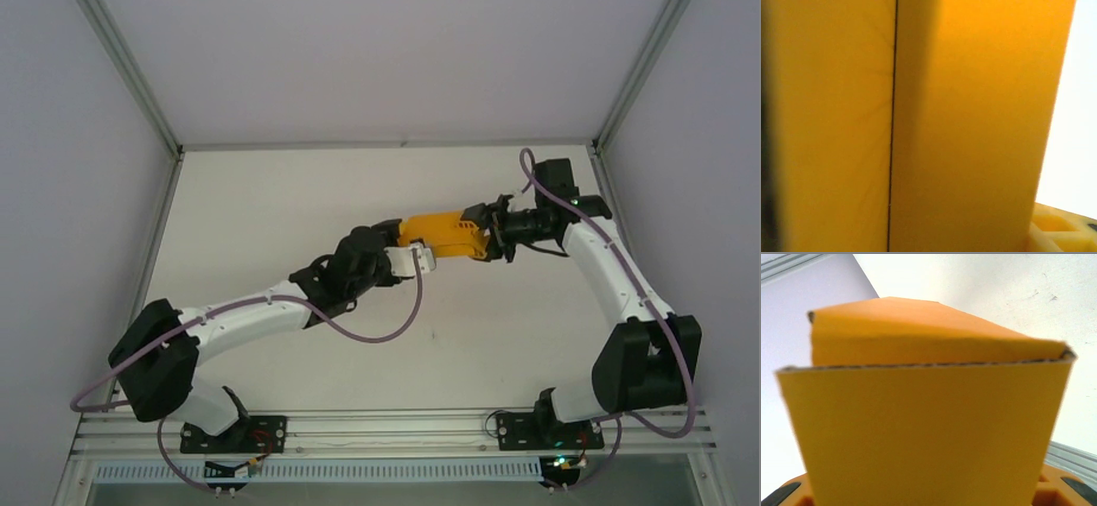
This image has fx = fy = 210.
Distance of point x=994, y=267 from the lens? Give it in m. Format: JSON Answer: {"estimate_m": 0.27}
Depth estimate for point x=1018, y=314, please. Give it in m. Format: JSON Answer: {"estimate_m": 0.28}
Hey, which is nearer the camera, point x=803, y=493 or point x=1039, y=312? Format: JSON Answer: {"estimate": "point x=803, y=493"}
